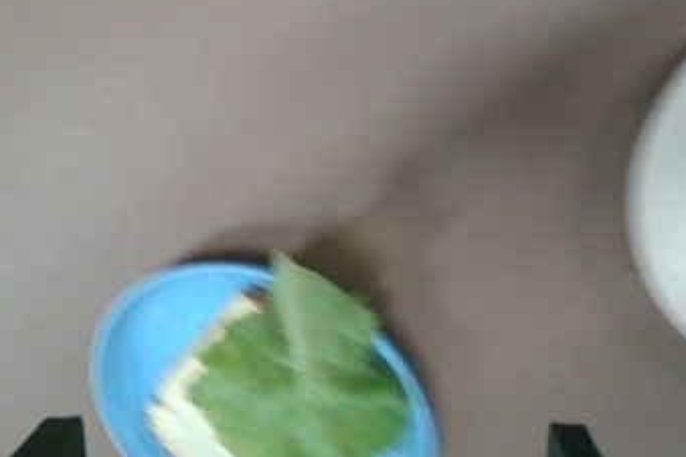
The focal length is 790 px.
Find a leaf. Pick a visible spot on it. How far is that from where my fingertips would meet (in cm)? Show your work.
Where the fingertips would meet: pixel (323, 439), depth ≈ 16.4 cm
Leaf: pixel (296, 393), depth ≈ 39.0 cm
Forward = object depth − fingertip depth = 39.0 − 16.4 = 22.6 cm
Right of the fingertips ≈ -2.8 cm
Down from the fingertips ≈ 5.9 cm
Straight-line distance = √(forward² + right² + down²) = √(22.6² + (-2.8)² + 5.9²) = 23.5 cm
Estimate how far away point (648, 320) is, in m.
0.374
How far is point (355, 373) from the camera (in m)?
0.389
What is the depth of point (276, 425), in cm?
39.7
